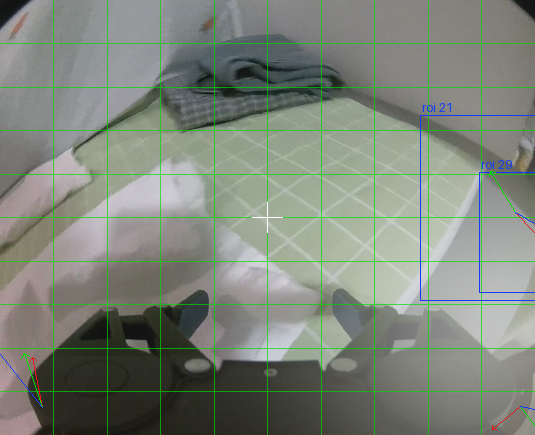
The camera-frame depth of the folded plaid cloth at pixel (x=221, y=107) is 322 millimetres.
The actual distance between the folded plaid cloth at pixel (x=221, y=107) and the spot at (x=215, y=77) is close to 55 millimetres.
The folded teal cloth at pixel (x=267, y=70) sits 311 millimetres from the camera.
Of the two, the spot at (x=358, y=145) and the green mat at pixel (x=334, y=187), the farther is the spot at (x=358, y=145).
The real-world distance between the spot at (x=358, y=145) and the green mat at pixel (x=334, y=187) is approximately 89 millimetres.
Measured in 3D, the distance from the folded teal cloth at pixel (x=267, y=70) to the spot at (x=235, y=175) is 184 millimetres.
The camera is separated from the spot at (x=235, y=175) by 265 millimetres.
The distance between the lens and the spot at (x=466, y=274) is 160 millimetres.
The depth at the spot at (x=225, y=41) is 393 millimetres.
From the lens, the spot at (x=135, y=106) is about 440 millimetres away.
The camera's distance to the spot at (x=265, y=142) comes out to 303 millimetres.
